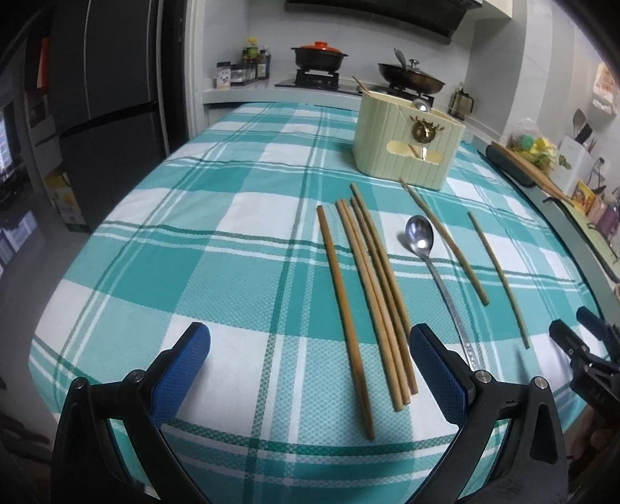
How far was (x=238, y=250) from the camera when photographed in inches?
8.34

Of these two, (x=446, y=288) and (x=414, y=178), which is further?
(x=414, y=178)

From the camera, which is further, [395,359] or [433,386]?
[395,359]

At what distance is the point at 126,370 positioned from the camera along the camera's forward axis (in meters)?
0.118

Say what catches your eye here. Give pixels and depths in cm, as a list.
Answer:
- cream holder (407, 143): 29.8 cm
- checked tablecloth (154, 264): 18.9 cm

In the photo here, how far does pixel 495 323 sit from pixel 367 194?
22.5 cm

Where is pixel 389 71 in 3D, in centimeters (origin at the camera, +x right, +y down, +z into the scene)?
(34.2, -77.7, 73.9)

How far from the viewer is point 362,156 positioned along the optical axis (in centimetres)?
34.0

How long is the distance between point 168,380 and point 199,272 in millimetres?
134

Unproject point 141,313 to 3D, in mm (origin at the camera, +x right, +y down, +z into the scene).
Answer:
(-132, 44, 153)

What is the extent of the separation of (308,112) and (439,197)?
19.11 inches

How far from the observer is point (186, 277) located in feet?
0.605

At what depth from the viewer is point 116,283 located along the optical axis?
0.166m

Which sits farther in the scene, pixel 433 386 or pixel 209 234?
pixel 209 234

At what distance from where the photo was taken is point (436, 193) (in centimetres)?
34.3

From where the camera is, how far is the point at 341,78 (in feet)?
3.368

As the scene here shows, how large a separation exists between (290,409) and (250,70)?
113.1 centimetres

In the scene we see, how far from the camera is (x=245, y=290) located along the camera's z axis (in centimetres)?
18.2
